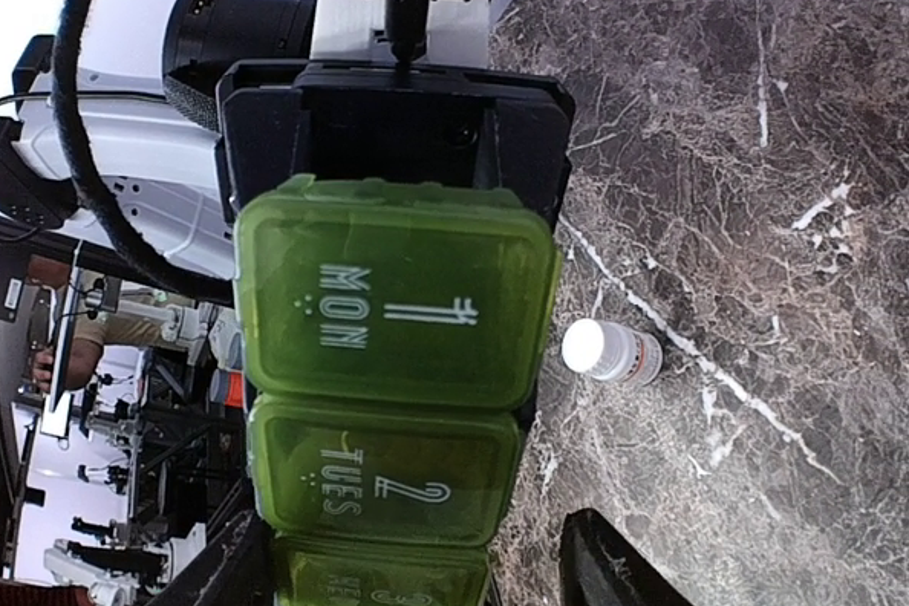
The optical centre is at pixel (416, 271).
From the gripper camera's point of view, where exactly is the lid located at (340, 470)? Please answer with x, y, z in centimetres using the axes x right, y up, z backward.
(-1.1, -3.0, -7.6)
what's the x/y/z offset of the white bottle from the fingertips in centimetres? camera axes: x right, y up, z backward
(9.6, 1.2, -15.9)
